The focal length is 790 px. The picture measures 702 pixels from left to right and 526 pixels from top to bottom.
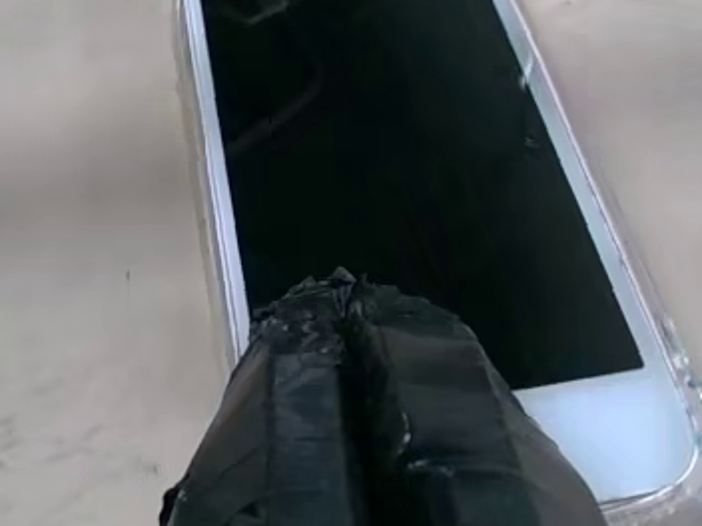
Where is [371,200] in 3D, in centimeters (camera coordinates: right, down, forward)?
(0.3, -1.0, 12.2)

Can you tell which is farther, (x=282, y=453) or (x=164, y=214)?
(x=164, y=214)

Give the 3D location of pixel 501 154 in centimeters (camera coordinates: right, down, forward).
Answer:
(2.3, -1.7, 12.7)

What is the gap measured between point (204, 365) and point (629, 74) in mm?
85

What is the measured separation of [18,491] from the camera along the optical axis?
0.347ft

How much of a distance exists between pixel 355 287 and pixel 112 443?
44mm

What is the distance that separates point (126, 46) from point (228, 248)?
1.82 inches

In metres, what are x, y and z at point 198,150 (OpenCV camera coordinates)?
(-0.025, -0.019, 0.128)

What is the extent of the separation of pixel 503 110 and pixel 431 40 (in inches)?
0.71

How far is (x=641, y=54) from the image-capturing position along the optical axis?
0.138 metres

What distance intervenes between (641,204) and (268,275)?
0.058 metres

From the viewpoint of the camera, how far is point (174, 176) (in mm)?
127

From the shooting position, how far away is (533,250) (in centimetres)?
12.0

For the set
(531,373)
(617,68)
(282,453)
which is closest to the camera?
(282,453)

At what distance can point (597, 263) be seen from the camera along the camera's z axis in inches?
4.74

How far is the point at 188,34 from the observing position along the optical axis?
0.137 metres

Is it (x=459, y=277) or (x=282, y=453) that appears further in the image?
(x=459, y=277)

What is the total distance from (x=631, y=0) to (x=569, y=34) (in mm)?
14

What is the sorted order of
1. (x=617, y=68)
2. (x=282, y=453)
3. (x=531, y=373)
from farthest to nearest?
1. (x=617, y=68)
2. (x=531, y=373)
3. (x=282, y=453)

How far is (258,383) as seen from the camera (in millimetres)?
73

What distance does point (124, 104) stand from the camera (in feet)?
0.436

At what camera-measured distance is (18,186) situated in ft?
0.415
